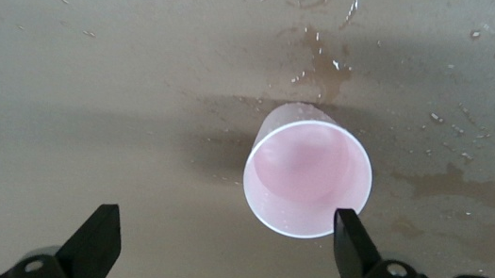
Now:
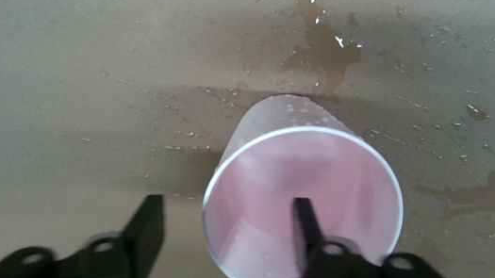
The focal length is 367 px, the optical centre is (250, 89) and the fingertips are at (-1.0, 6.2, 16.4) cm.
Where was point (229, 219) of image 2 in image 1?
[258, 187]
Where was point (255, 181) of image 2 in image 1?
[274, 162]
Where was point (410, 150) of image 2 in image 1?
[388, 145]
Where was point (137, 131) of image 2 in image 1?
[188, 127]
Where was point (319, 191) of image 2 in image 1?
[316, 170]
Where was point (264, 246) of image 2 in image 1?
[280, 205]
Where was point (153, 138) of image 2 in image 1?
[199, 132]
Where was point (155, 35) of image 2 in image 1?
[204, 58]
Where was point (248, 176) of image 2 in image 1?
[269, 159]
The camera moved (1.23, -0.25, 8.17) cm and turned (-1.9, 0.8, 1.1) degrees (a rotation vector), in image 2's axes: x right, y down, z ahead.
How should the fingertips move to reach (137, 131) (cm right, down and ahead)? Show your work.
Match in image 1: (188, 127)
Lens distortion: small
With the camera's turn undone = (188, 127) rotated by (1.9, -0.8, -1.1) degrees = (184, 116)
Shift in x = 184 - 137 = 47 px
Pixels from centre = 184 - 250 = -66 px
Depth = (focal length * move right - pixels from centre * move ahead) / shift = (367 * 1.23 - (-66) * 8.17) / 47 = (451.41 - (-539.22)) / 47 = 990.63 / 47 = 21.1 cm
Right of the camera = (x - centre x) * depth / focal length = (137 - 250) * 21.1 / 367 = -6.5 cm
Down from the camera = (y - centre y) * depth / focal length = (131 - 89) * 21.1 / 367 = 2.4 cm
From the fingertips = (right, down, depth) - fingertips = (-6.5, 2.4, 21.1) - (-1.0, 6.2, 16.4) = (-5.5, -3.8, 4.7) cm
Between the fingers? no
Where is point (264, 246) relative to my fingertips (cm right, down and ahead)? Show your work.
Match in image 1: (280, 205)
Lens distortion: small
With the camera's turn undone = (280, 205) rotated by (1.9, -0.8, -1.1) degrees = (277, 191)
Shift in y = 191 - 246 = -55 px
Pixels from centre = 191 - 89 = 102 px
Depth = (focal length * move down - pixels from centre * move ahead) / shift = (367 * (-0.25) - 102 * 8.17) / (-55) = (-91.75 - 833.34) / (-55) = -925.09 / (-55) = 16.8 cm
Right of the camera = (x - centre x) * depth / focal length = (264 - 250) * 16.8 / 367 = 0.6 cm
Down from the camera = (y - centre y) * depth / focal length = (246 - 89) * 16.8 / 367 = 7.2 cm
From the fingertips = (right, down, depth) - fingertips = (0.6, 7.2, 16.8) - (-1.0, 6.2, 16.4) = (1.6, 1.0, 0.4) cm
Between the fingers? maybe
